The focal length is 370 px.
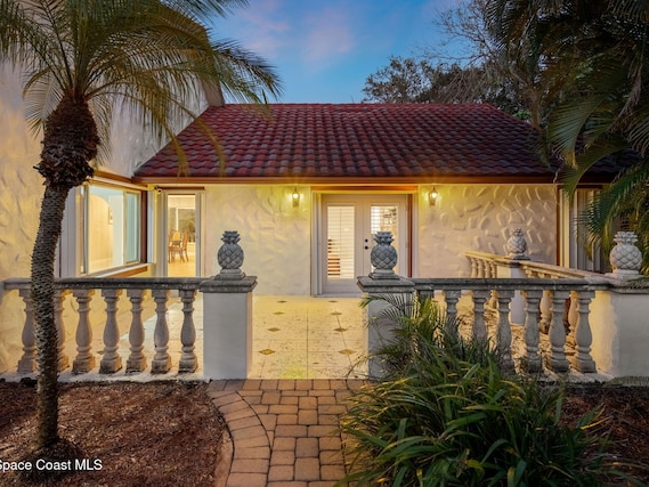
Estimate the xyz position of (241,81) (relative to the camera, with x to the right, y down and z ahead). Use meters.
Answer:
(-0.79, -1.53, 3.50)

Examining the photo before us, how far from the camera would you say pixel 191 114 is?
172 inches

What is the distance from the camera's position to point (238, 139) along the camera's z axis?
371 inches

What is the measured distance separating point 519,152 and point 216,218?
7322 mm

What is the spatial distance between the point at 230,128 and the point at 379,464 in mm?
9520

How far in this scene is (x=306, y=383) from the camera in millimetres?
4031

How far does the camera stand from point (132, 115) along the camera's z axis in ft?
23.8

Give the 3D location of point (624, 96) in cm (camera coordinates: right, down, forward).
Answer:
(370, -182, 472)

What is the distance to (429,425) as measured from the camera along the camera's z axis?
2316mm

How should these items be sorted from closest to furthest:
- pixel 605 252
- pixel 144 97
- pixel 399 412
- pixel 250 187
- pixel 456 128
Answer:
pixel 399 412
pixel 144 97
pixel 605 252
pixel 250 187
pixel 456 128

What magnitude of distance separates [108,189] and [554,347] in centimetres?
753

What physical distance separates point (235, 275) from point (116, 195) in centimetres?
469

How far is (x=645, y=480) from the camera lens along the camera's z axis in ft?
8.63

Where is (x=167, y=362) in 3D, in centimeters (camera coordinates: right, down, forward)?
(-180, 135, 418)

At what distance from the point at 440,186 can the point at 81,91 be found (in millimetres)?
7478

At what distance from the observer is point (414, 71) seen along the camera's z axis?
19716mm

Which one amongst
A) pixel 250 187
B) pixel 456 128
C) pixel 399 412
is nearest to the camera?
pixel 399 412

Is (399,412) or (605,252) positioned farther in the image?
(605,252)

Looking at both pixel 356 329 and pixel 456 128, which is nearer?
pixel 356 329

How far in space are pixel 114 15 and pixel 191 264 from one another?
7.83m

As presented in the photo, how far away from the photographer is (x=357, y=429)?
2.58 metres

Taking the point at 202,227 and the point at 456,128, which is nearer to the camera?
the point at 202,227

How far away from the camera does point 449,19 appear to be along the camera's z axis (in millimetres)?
13913
